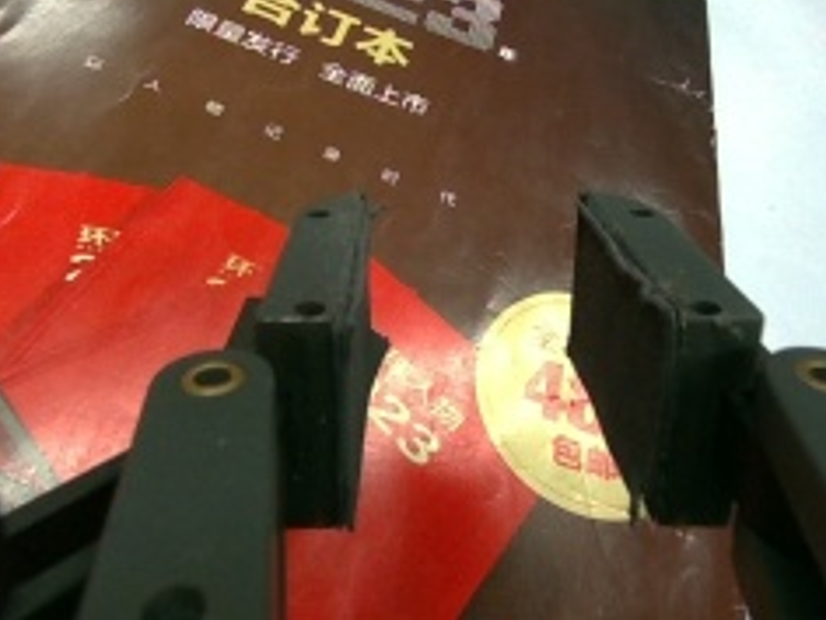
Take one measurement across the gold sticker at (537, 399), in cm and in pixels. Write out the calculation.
True size: about 3.8 cm
Endpoints: (510, 306), (572, 514)
Size in the image = sqrt((572 - 510)^2 + (514 - 306)^2) = 217 px
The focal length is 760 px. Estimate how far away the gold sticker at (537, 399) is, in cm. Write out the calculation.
Distance = focal length * true size / size in the image = 760 * 3.8 / 217 = 13.3 cm
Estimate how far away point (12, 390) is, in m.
0.11
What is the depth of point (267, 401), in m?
0.07
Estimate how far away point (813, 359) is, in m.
0.07
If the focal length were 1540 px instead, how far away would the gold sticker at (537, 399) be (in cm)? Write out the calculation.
Distance = focal length * true size / size in the image = 1540 * 3.8 / 217 = 27.0 cm
